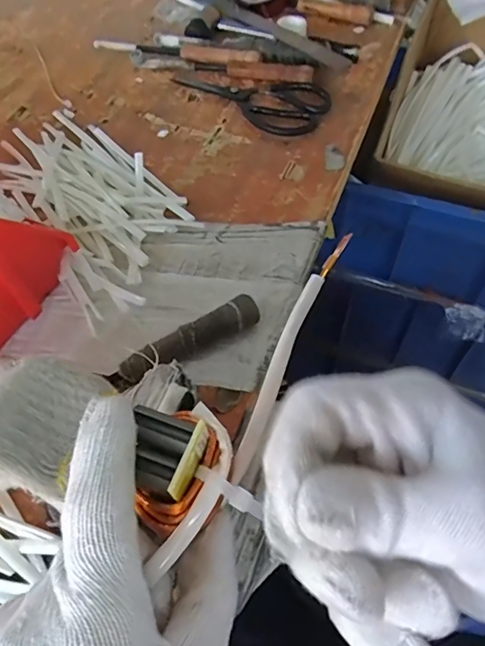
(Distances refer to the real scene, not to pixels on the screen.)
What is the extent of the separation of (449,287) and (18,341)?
25.75 inches

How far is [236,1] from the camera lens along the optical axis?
0.849 meters

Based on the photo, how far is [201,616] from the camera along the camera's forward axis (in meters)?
0.185

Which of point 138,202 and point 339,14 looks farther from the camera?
point 339,14

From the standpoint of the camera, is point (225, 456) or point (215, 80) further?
point (215, 80)

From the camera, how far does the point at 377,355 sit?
3.474ft

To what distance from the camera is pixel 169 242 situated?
0.517 metres

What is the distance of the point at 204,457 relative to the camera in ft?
0.666

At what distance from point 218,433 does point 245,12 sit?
2.754ft

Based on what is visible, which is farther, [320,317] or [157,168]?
[320,317]

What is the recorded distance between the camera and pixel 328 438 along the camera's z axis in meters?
0.172

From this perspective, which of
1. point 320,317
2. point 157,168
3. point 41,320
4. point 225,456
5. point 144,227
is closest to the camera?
point 225,456

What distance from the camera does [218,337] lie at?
16.81 inches

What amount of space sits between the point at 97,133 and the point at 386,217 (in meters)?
0.432

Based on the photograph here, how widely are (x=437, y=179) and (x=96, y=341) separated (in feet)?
1.736

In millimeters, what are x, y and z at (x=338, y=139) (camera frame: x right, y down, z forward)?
(122, -235, 618)

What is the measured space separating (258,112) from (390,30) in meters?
0.376

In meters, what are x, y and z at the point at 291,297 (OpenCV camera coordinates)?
(0.047, -0.025, 0.471)

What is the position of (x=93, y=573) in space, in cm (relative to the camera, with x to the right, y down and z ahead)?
(-4.8, 8.0, 15.4)

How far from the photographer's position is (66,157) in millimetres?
601

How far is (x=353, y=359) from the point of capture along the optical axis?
108.7 centimetres

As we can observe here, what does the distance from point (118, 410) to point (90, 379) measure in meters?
0.110

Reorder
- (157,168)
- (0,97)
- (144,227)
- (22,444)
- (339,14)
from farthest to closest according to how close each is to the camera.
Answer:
(339,14), (0,97), (157,168), (144,227), (22,444)
